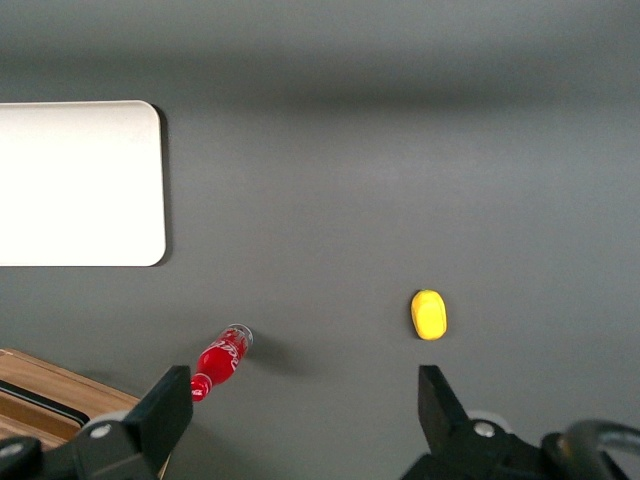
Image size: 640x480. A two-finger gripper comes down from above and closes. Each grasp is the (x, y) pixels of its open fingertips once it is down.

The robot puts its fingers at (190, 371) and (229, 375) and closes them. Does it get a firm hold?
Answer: Yes

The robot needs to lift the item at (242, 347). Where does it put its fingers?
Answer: [[194, 364], [227, 385]]

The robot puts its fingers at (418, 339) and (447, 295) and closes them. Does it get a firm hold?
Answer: Yes

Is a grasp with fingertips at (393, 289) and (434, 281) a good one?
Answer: No

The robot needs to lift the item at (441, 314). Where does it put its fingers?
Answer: [[404, 312], [447, 311]]

